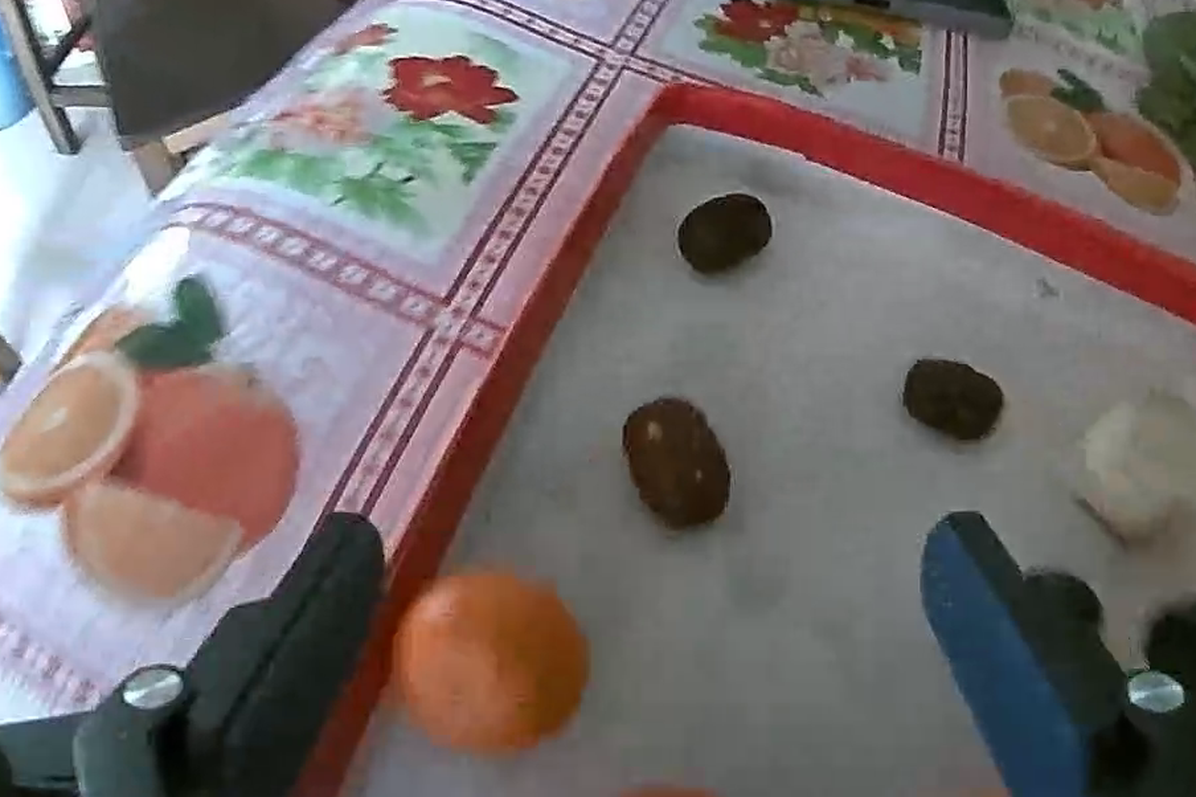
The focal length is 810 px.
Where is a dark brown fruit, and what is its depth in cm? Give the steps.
Location: (674, 456)
Endpoints: (652, 401), (702, 525)
Size in the image = √((702 - 652)² + (525 - 401)²) = 134 px
Actual size ≈ 2.9 cm
Distance from the camera = focal length · actual size / size in the image = 810 · 2.9 / 134 = 17.5 cm
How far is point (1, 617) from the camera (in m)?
0.128
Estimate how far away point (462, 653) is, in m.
0.125
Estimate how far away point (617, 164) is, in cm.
20.6
